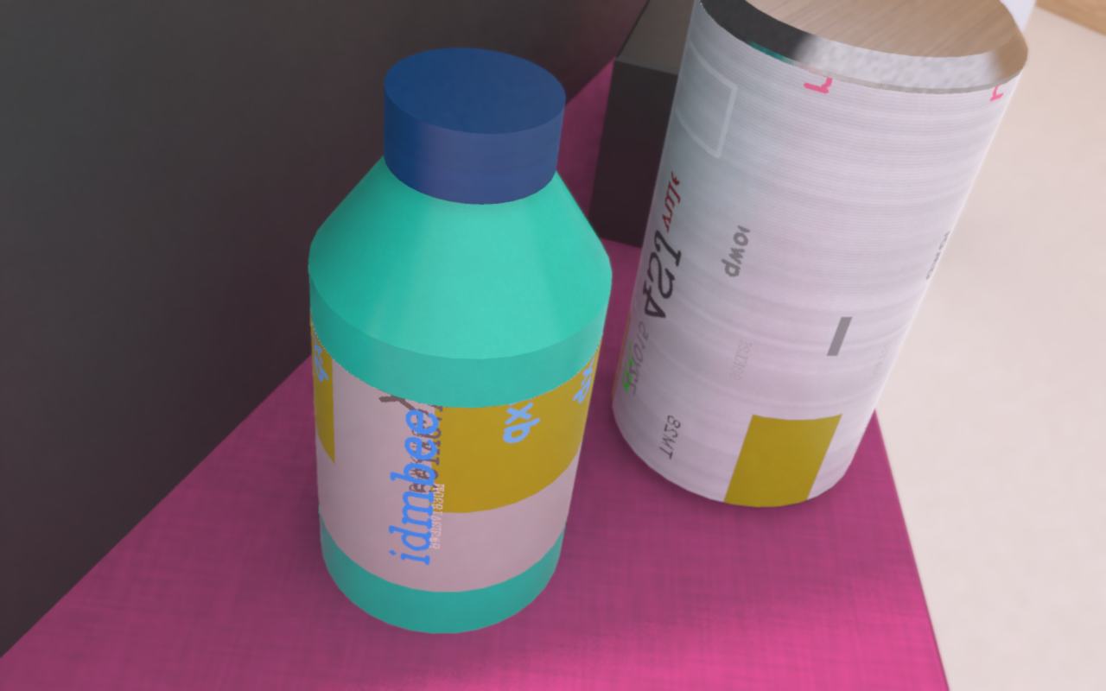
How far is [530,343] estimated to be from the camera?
177 millimetres

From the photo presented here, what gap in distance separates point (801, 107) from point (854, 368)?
0.218 feet

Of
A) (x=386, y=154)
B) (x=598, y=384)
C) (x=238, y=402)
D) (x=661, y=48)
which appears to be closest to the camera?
(x=386, y=154)

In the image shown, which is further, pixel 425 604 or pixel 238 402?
pixel 238 402

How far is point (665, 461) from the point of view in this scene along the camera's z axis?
258 millimetres

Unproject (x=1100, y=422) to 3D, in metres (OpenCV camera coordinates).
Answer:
(0.866, 0.122, 1.649)

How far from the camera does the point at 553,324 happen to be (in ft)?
0.588

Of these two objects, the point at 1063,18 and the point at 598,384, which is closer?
the point at 598,384

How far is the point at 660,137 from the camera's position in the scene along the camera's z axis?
31.8cm

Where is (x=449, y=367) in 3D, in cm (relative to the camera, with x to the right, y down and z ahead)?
(-1.7, 0.4, 17.5)

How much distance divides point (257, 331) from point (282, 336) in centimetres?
1.3

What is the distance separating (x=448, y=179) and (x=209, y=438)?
120 millimetres

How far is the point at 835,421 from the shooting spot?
24.2 centimetres

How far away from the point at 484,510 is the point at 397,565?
25 mm

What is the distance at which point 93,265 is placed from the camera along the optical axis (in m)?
0.194

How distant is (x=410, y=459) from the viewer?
191 millimetres

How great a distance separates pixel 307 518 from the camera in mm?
245
